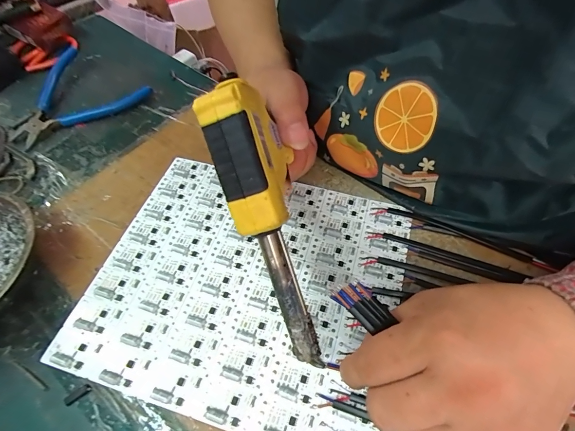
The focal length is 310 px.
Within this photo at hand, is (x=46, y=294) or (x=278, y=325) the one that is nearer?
(x=278, y=325)

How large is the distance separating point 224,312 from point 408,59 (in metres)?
0.220

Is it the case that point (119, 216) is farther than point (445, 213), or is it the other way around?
point (119, 216)

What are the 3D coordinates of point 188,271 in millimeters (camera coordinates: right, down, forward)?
(-81, 47, 259)

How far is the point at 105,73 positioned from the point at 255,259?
0.330m

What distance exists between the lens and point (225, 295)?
0.245m

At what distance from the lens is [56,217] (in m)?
0.301

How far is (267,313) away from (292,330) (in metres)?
0.049

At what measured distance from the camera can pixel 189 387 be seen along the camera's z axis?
212mm

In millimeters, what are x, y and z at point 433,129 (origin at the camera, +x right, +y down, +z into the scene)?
(93, -54, 197)

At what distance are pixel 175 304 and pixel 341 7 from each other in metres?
0.245

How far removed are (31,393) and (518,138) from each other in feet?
1.162

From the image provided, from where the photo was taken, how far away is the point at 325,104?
0.262 meters

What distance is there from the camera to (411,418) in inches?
5.48

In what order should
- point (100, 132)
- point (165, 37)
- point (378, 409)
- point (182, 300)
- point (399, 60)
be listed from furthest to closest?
point (165, 37), point (100, 132), point (182, 300), point (399, 60), point (378, 409)

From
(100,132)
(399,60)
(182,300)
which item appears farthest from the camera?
(100,132)

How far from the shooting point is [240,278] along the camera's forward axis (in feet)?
0.826

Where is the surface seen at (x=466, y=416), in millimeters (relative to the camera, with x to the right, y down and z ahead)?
(78, 88, 128)

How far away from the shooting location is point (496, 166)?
0.184 meters

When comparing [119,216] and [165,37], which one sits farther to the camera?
[165,37]

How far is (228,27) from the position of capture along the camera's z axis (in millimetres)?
337

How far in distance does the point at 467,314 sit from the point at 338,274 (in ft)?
0.376

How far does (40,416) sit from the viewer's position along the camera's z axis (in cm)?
21.5
